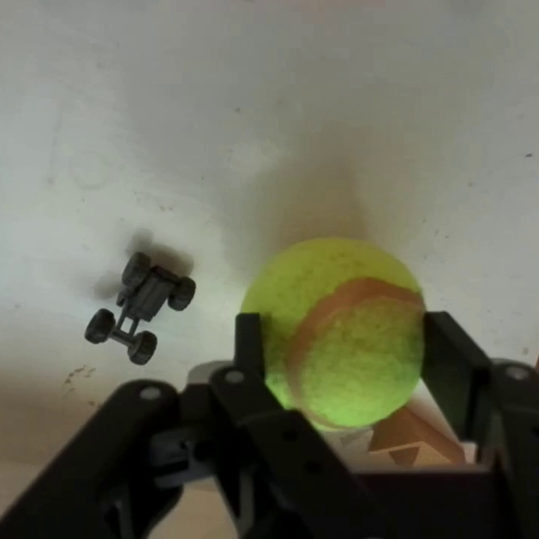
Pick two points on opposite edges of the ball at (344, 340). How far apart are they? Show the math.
Real span ~ 5.8 cm
Opposite edges: (311, 240), (372, 423)
Span in pixels = sqrt((372 - 311)**2 + (423 - 240)**2) = 193 px
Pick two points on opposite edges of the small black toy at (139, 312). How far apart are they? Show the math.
Real span ~ 3.2 cm
Opposite edges: (121, 342), (167, 269)
Span in pixels = sqrt((167 - 121)**2 + (342 - 269)**2) = 86 px
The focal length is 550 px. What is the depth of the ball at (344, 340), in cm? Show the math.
Distance = focal length * real span / span in pixels = 550 * 5.8 / 193 = 16.5 cm
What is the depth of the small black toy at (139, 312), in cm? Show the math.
Distance = focal length * real span / span in pixels = 550 * 3.2 / 86 = 20.5 cm
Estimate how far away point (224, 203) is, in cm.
19.3
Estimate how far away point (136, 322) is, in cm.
20.4
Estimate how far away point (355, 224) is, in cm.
20.3
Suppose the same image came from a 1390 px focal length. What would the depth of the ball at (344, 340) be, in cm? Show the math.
Distance = focal length * real span / span in pixels = 1390 * 5.8 / 193 = 41.8 cm
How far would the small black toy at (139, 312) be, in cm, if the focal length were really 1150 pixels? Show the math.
Distance = focal length * real span / span in pixels = 1150 * 3.2 / 86 = 42.8 cm
